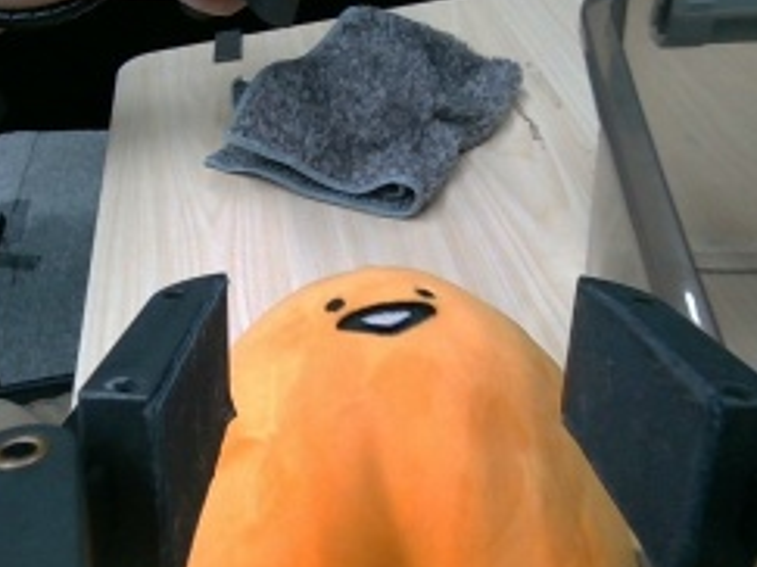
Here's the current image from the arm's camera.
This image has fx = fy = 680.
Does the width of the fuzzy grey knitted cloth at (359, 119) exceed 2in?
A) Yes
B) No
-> A
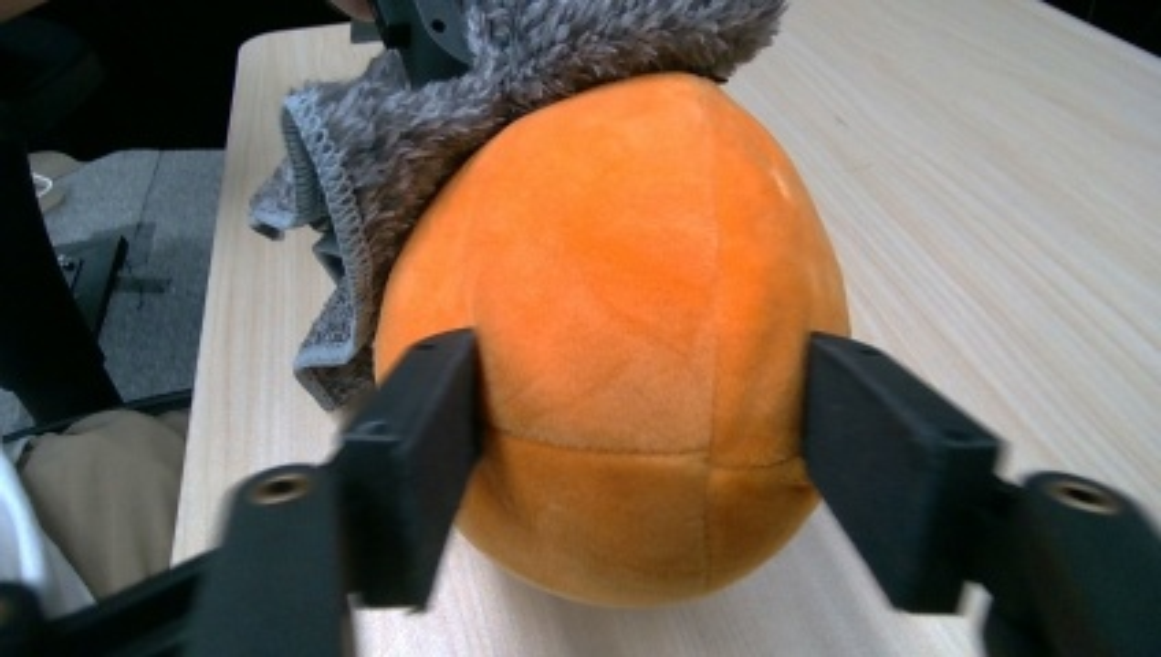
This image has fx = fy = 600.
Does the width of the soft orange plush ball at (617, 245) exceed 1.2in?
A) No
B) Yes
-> B
